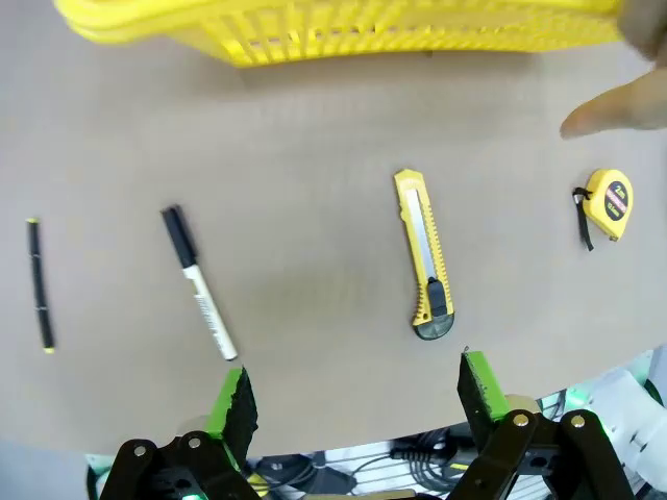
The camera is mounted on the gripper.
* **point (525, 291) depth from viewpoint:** 322 millimeters
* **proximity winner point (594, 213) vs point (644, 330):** point (594, 213)
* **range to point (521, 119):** 290 millimeters
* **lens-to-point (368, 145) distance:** 286 millimeters
